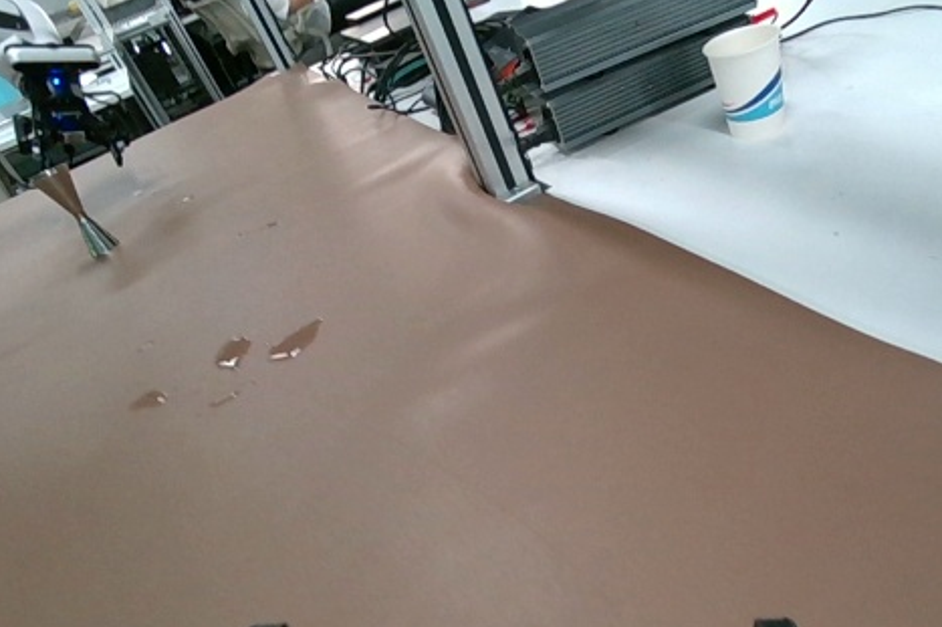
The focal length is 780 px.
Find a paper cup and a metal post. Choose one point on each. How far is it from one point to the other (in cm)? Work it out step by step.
Paper cup: at (753, 73), depth ~ 68.2 cm
Metal post: at (442, 23), depth ~ 65.6 cm
Gap in the image plane ~ 27.0 cm
Depth gap = 68.2 - 65.6 = 2.6 cm
Straight-line distance = sqrt(gap in the image plane**2 + depth gap**2) = sqrt(27.0**2 + 2.6**2) = 27.1 cm
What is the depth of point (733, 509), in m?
0.379
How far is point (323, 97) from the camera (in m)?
1.357
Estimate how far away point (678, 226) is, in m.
0.631
